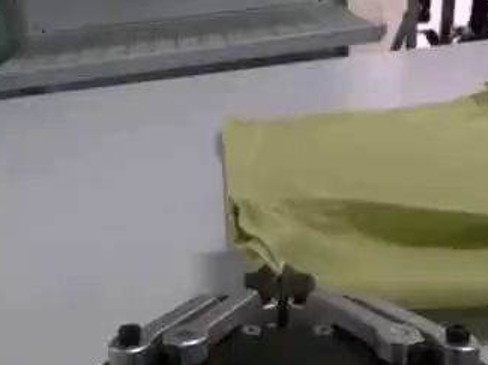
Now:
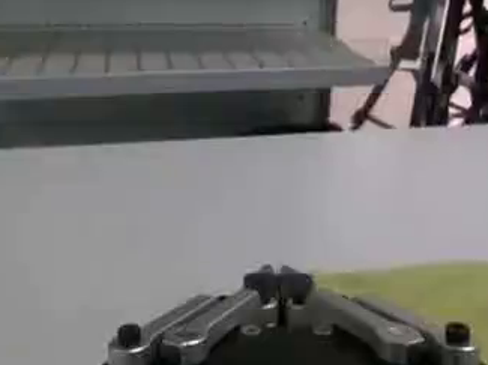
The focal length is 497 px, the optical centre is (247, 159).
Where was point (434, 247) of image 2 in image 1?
[347, 110]
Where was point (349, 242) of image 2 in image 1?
[291, 111]
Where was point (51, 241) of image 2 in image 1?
[111, 125]
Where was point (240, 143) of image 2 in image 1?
[237, 74]
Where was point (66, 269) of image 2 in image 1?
[120, 134]
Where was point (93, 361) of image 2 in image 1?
[134, 161]
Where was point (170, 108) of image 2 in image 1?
hidden
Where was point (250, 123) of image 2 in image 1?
hidden
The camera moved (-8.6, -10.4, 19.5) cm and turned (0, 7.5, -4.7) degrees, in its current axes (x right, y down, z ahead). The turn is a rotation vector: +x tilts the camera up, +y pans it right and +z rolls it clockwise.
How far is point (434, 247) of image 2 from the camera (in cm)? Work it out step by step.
Match in image 1: (347, 110)
Lens distortion: small
With the camera's turn undone = (347, 110) rotated by (0, -7.5, 4.7) degrees = (284, 116)
Shift in x = 284 - 434 = -150 px
Pixels from centre = 284 - 247 = 37 px
Depth = (focal length * move right - pixels from centre * move ahead) / shift = (497 * (-8.6) - 37 * 19.5) / (-150) = (-4274.2 - 721.5) / (-150) = -4995.7 / (-150) = 33.3 cm
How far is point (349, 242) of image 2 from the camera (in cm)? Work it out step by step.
Match in image 1: (291, 111)
Lens distortion: small
With the camera's turn undone = (291, 111) rotated by (0, -7.5, 4.7) degrees = (230, 112)
Shift in y = 112 - 242 = -130 px
Pixels from centre = 112 - 159 = -47 px
Depth = (focal length * move down - pixels from centre * move ahead) / shift = (497 * (-10.4) - (-47) * 19.5) / (-130) = (-5168.8 - (-916.5)) / (-130) = -4252.3 / (-130) = 32.7 cm
